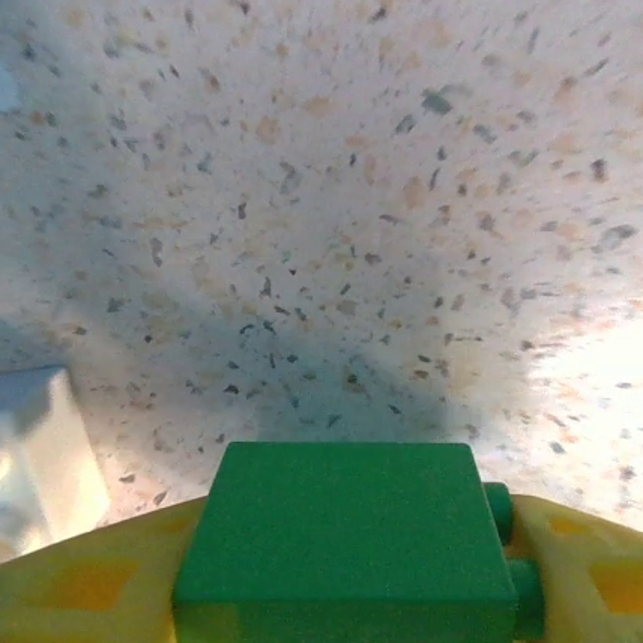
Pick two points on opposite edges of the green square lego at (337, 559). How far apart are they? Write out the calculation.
Physical span ≈ 3.9 cm
Edge pixels: (185, 559), (504, 559)
Span in pixels = 504 - 185 = 319 px
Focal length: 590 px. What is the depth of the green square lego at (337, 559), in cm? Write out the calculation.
Depth = focal length * physical span / span in pixels = 590 * 3.9 / 319 = 7.2 cm
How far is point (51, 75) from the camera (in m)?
0.095
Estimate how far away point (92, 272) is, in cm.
10.5
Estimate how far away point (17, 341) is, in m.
0.110
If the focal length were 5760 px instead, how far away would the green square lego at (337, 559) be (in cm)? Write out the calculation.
Depth = focal length * physical span / span in pixels = 5760 * 3.9 / 319 = 70.4 cm
